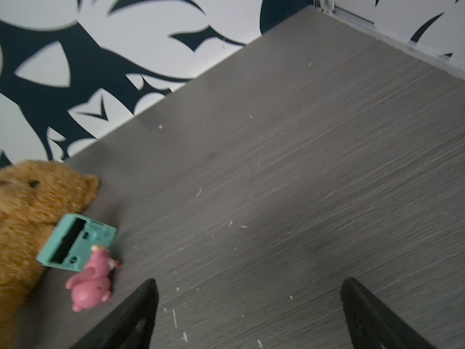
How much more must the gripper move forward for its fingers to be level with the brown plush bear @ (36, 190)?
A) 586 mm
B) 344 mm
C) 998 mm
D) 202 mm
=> D) 202 mm
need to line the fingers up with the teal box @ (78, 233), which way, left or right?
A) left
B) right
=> A) left
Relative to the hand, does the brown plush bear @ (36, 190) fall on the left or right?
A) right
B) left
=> B) left
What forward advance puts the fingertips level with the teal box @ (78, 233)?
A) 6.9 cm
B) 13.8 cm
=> B) 13.8 cm
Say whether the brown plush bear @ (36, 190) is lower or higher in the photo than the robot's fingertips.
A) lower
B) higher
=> B) higher
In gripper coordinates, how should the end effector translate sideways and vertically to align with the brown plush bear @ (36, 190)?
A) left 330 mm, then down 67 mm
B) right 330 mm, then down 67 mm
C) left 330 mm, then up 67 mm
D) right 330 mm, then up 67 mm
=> A) left 330 mm, then down 67 mm
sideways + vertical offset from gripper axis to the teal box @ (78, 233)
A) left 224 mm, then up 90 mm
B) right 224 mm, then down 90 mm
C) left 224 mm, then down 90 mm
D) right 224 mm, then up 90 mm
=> C) left 224 mm, then down 90 mm
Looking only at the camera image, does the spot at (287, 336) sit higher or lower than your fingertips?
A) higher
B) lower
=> B) lower
